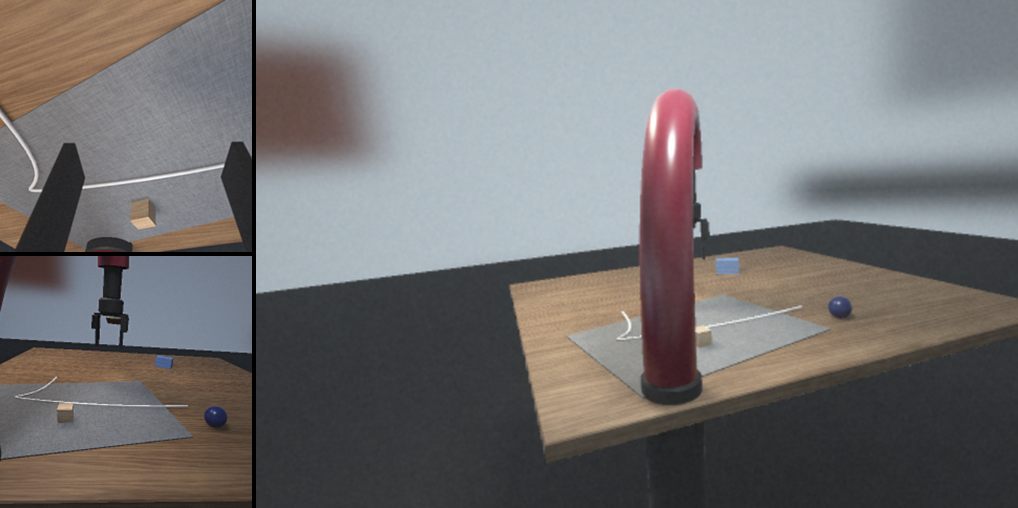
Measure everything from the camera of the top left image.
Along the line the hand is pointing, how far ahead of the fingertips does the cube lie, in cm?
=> 9.2
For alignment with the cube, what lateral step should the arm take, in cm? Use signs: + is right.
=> -0.8
